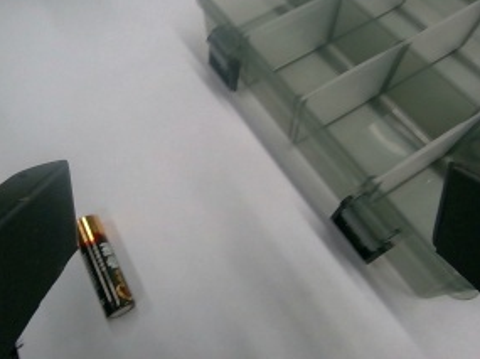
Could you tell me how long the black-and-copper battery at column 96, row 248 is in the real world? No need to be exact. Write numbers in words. two inches
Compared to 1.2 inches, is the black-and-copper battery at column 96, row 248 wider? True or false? false
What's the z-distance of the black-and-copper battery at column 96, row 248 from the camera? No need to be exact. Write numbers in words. seven inches
